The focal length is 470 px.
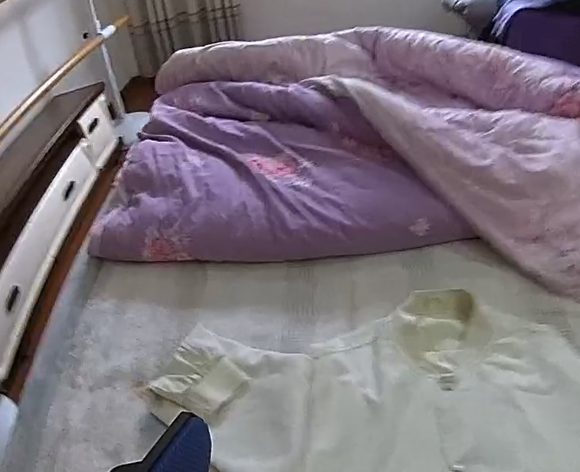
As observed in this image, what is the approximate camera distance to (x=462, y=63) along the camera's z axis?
1.209m

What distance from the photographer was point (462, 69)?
1209 millimetres

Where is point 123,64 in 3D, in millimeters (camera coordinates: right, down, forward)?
(-1285, -1270, 3218)

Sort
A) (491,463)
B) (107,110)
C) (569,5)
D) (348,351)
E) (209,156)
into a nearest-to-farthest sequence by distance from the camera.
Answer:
1. (491,463)
2. (348,351)
3. (209,156)
4. (569,5)
5. (107,110)

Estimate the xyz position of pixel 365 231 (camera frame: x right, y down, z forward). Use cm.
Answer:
(14.8, -0.9, 91.6)

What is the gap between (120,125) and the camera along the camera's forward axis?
104.79 inches

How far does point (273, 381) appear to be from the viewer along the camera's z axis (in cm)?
73.7

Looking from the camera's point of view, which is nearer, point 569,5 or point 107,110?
point 569,5

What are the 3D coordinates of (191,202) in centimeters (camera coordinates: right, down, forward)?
(-21.5, -7.4, 101.4)

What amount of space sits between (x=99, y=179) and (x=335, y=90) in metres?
1.647

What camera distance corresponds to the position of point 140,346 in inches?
33.36

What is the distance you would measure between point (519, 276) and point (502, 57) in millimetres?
685

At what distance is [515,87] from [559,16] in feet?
3.688

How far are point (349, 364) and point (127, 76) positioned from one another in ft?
10.559

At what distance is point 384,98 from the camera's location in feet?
3.413

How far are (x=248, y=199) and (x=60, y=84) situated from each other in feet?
6.904

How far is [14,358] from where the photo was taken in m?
1.576

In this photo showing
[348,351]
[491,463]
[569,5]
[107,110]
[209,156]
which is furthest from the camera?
[107,110]

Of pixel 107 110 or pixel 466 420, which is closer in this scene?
pixel 466 420

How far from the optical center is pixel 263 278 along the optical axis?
933 millimetres

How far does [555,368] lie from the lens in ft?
2.144

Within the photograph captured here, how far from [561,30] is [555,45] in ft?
0.278
